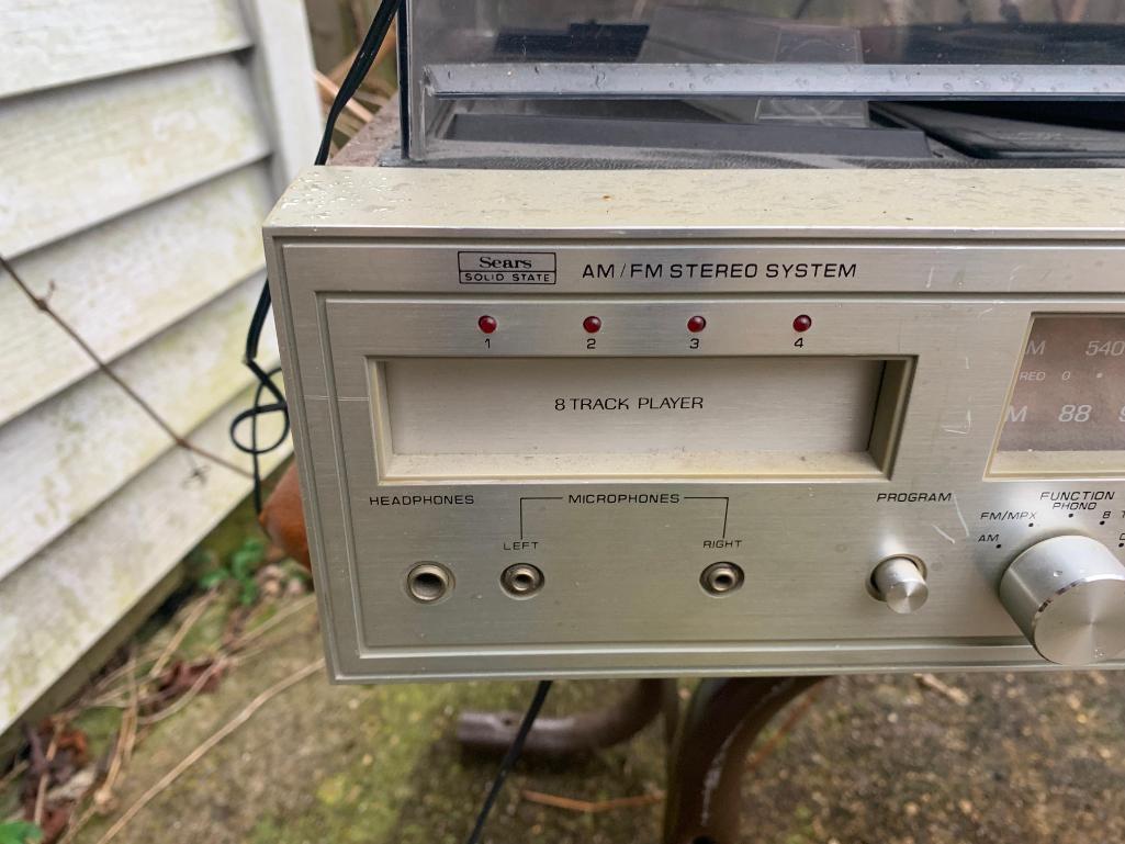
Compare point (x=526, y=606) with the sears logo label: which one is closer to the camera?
The sears logo label.
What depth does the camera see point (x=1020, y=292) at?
0.223 metres.
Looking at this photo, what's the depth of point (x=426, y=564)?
0.247 metres.
